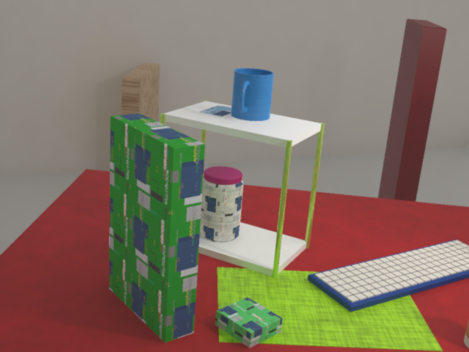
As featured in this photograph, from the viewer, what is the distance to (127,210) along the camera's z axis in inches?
40.92

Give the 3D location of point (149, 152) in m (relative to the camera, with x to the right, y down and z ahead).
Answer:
(-0.129, -0.035, 0.951)

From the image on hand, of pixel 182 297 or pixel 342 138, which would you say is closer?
pixel 182 297

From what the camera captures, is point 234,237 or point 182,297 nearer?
point 182,297

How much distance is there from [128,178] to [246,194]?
67.5 cm

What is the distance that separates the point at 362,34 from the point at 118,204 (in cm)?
337.8

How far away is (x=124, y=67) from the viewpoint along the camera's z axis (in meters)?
3.556

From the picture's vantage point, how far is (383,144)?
450.2 centimetres

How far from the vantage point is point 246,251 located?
51.20 inches

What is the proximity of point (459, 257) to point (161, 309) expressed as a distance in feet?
2.290

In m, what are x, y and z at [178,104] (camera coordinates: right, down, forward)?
(-0.339, -0.432, 3.763)

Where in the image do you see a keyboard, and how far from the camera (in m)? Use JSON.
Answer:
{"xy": [394, 275], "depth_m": 1.245}

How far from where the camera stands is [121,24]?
11.380 ft

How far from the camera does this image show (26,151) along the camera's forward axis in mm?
3489

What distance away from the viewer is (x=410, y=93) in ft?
7.209

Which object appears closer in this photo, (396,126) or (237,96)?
(237,96)

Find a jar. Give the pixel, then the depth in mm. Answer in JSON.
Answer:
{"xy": [221, 204], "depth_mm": 1299}

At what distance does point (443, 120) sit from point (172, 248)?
4098 millimetres

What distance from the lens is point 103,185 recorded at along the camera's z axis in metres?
1.651
